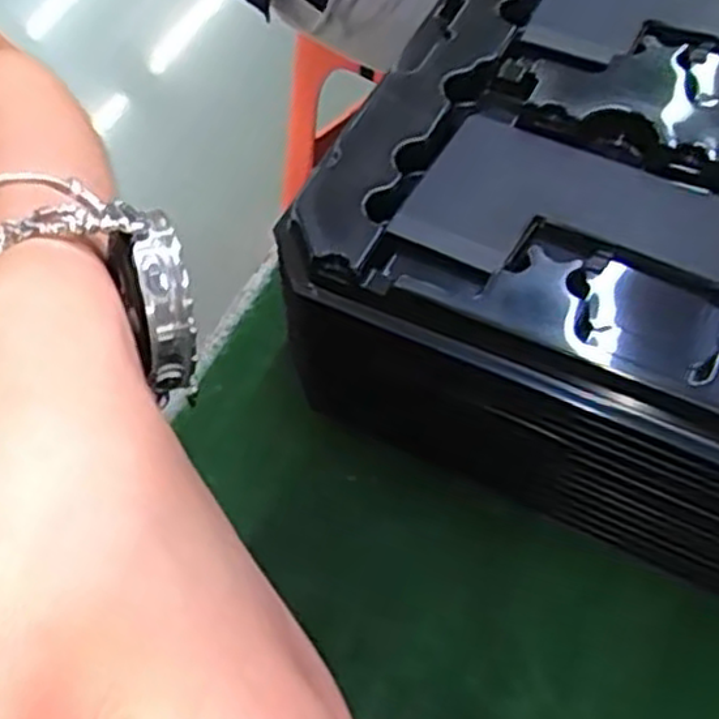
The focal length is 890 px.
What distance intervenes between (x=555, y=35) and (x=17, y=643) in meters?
0.271

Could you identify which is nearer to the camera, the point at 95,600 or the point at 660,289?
the point at 95,600

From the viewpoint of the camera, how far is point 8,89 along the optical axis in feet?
0.947

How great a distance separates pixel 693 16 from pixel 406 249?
0.142 metres

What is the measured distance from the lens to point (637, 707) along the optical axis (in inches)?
10.23

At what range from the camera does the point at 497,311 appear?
0.241 meters

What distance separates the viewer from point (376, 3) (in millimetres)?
759

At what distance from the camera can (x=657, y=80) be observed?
288mm

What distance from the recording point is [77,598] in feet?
0.390

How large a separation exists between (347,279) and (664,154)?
106 millimetres

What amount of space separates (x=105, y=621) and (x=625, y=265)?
0.622 feet

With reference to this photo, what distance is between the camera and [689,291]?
0.255m

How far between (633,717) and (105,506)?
0.191 metres

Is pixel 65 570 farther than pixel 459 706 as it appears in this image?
No

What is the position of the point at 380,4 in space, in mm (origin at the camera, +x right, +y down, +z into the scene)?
(17, -302, 758)

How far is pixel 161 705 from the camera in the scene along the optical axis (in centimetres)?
11.4

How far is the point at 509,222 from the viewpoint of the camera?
0.864ft

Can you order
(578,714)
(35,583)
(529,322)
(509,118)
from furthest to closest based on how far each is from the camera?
(509,118) → (578,714) → (529,322) → (35,583)

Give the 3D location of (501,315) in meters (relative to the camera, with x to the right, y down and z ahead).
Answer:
(0.038, -0.012, 0.240)

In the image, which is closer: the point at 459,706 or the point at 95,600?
the point at 95,600

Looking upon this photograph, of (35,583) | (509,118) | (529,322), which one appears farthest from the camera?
(509,118)

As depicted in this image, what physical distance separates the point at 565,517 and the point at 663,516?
3.5 cm

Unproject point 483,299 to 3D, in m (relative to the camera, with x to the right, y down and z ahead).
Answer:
(0.034, -0.016, 0.245)
